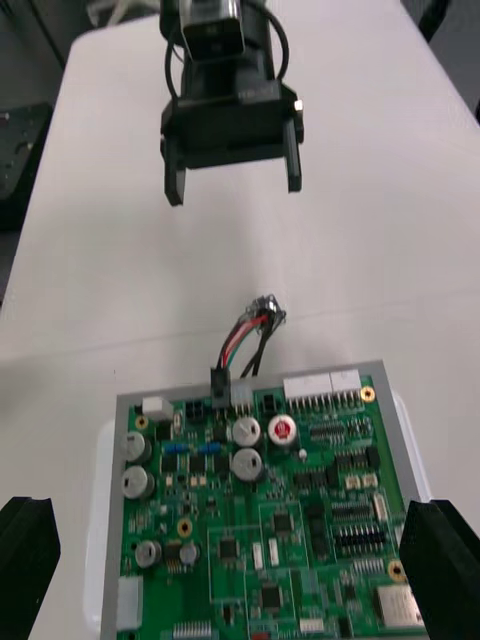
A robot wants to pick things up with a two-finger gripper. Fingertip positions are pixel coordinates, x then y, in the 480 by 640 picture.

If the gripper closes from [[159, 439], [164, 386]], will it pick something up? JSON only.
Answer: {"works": true}

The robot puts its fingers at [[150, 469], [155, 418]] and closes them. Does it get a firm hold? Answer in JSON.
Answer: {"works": false, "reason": "finger_hits_object"}

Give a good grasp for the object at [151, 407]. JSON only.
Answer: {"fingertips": [[161, 436], [162, 389]]}

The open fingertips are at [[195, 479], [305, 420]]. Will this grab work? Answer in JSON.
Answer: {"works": false, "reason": "blocked"}

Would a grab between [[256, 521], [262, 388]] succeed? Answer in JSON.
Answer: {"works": true}

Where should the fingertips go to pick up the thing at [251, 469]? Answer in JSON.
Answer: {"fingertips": [[245, 390], [258, 518]]}

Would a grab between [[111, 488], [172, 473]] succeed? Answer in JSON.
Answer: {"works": true}

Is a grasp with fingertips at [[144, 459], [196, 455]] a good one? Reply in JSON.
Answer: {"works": false, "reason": "finger_hits_object"}

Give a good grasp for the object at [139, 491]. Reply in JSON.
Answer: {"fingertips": [[132, 516], [151, 452]]}

